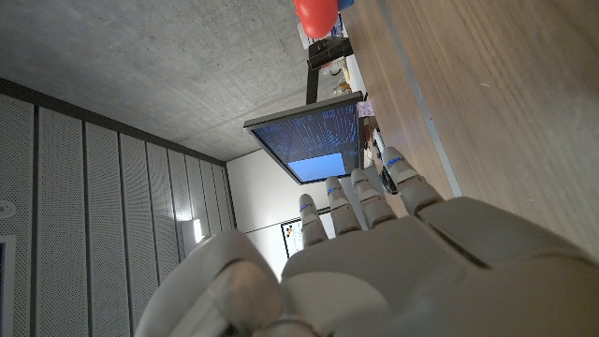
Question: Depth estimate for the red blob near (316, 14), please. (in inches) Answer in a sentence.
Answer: Seen from the camera, the red blob near (316, 14) lies at a depth of 9.9 inches.

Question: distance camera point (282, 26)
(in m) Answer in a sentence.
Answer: From the viewpoint of this photo, point (282, 26) is 1.117 meters away.

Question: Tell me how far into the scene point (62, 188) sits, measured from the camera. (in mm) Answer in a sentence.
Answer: The estimated depth of point (62, 188) from the camera is 1098 millimeters.

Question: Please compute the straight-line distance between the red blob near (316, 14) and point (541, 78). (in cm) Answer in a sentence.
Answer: The real-world distance between the red blob near (316, 14) and point (541, 78) is approximately 22.0 centimeters.

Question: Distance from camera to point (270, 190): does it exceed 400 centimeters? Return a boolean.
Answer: False

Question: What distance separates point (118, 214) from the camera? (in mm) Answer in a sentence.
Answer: Measured from the camera, point (118, 214) is 1320 millimeters away.

